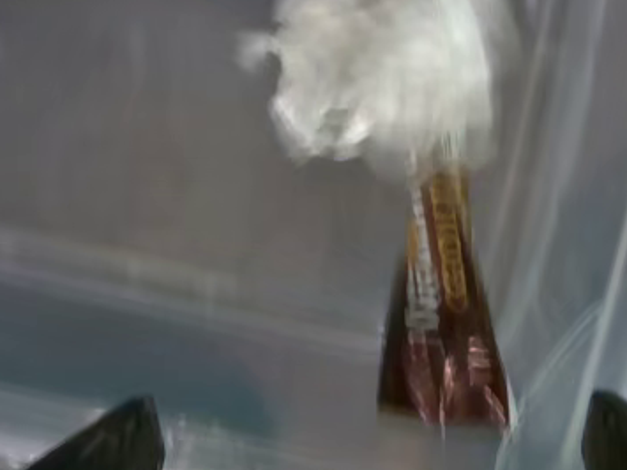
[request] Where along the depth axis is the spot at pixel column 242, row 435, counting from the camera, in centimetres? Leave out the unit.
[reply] 23.7
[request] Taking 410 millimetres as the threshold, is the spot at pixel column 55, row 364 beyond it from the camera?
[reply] No.
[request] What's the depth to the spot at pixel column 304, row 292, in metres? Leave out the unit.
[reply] 0.224
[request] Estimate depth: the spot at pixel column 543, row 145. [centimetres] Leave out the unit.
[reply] 20.1
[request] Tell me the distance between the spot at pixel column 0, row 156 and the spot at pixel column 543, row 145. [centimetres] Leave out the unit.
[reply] 20.8
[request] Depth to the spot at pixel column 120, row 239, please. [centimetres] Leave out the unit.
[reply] 23.4
